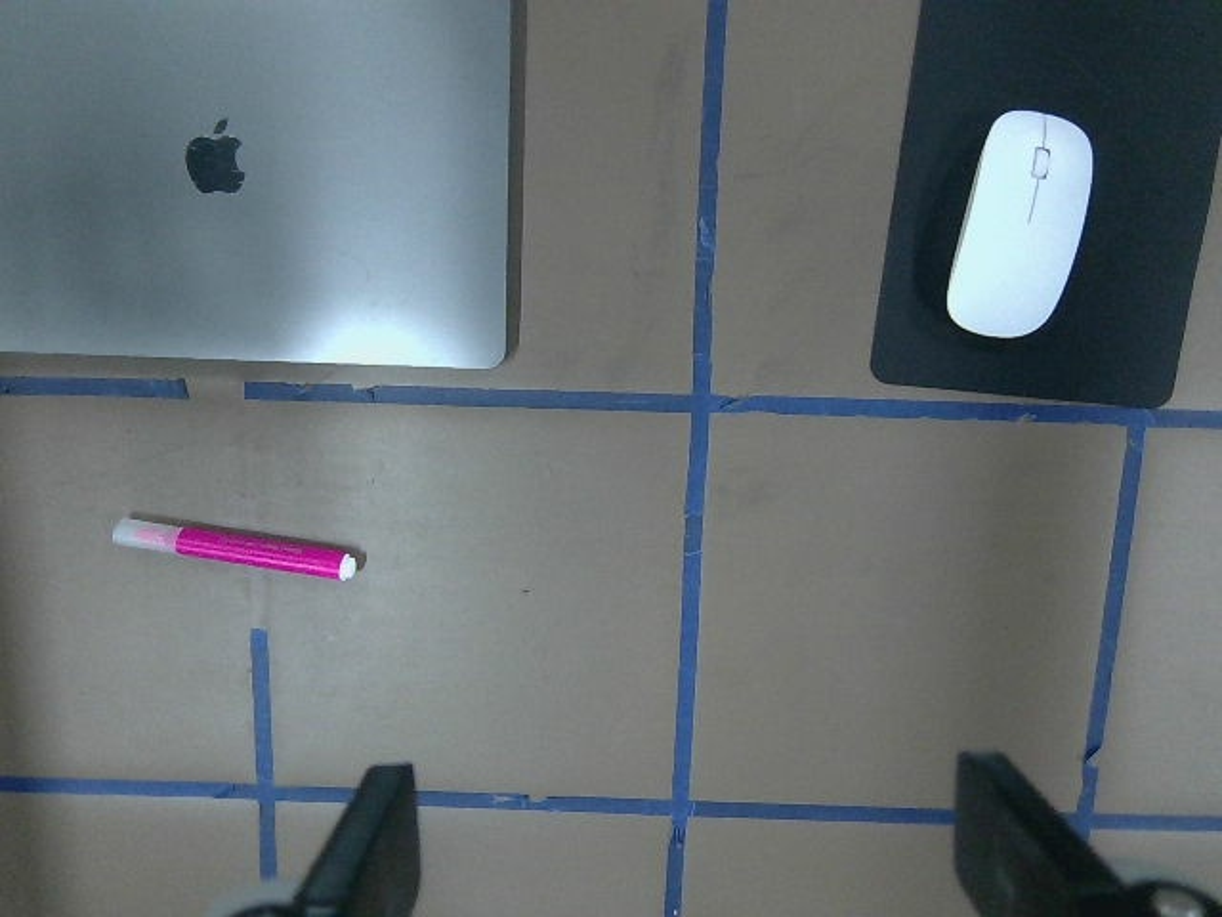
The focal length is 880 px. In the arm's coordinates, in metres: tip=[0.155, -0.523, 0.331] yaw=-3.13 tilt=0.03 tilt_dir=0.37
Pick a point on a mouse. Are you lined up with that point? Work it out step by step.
Mouse: pixel (1024, 222)
Where the gripper would land: (654, 500)
Offset right in the picture ≈ 0.187 m
Offset up in the picture ≈ 0.143 m
Picture right, in the arm's axes = (cos(yaw), sin(yaw)) = (cos(-3.13), sin(-3.13)) = (-1.000, -0.012)
Picture up, in the arm's axes = (-sin(yaw), cos(yaw)) = (0.012, -1.000)
Move = offset right × picture right + offset up × picture up = 0.187 × (-1.000, -0.012) + 0.143 × (0.012, -1.000) = (-0.185, -0.145) m
Goal = tip + move = (0.155, -0.523) + (-0.185, -0.145) = (-0.030, -0.668) m
Length of the move = √((-0.185)² + (-0.145)²) = 0.235 m
Lined up (within 0.02 m)? 0.235 ≥ 0.02, so no
